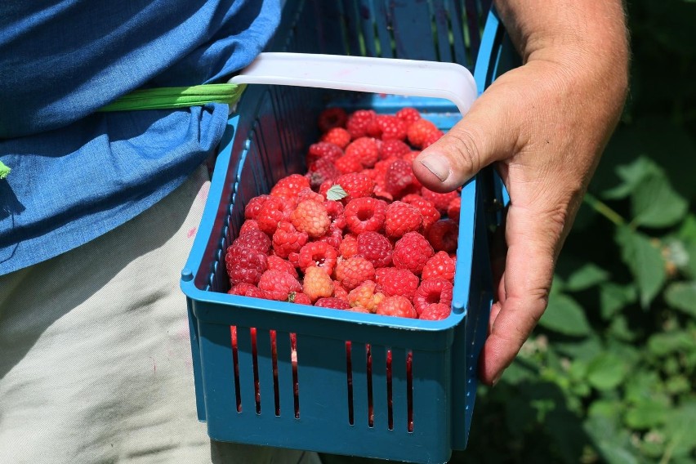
I'm wondering how far the ripe red raspberry at 412,252 is from the white plastic handle at 364,75.
a. 18.7 cm
b. 10.7 cm
c. 56.6 cm
d. 32.5 cm
b. 10.7 cm
I'm wondering how far the spot at pixel 336,393 is from the green leaf at 642,262.
a. 59.0 cm
b. 30.7 cm
a. 59.0 cm
I'm wondering how far the spot at pixel 538,350 is from the spot at pixel 252,332.
a. 56.0 cm
b. 26.2 cm
c. 82.0 cm
d. 38.3 cm
a. 56.0 cm
please estimate depth for the white plastic handle at 364,75
a. 22.1 cm
b. 136.7 cm
c. 40.6 cm
d. 74.5 cm
d. 74.5 cm
Which one is farther, camera-wise: the spot at pixel 100,278 or the green leaf at 642,262?
a. the spot at pixel 100,278
b. the green leaf at 642,262
b. the green leaf at 642,262
Please tell me whether the spot at pixel 336,393 or the spot at pixel 538,350 is farther from the camera.
a. the spot at pixel 538,350
b. the spot at pixel 336,393
a. the spot at pixel 538,350
the depth at the ripe red raspberry at 412,252?
a. 163.7 cm
b. 76.9 cm
b. 76.9 cm
So how far away from us is the spot at pixel 252,332 in this picture?
a. 173.7 cm
b. 68.6 cm
c. 109.2 cm
d. 43.1 cm
b. 68.6 cm
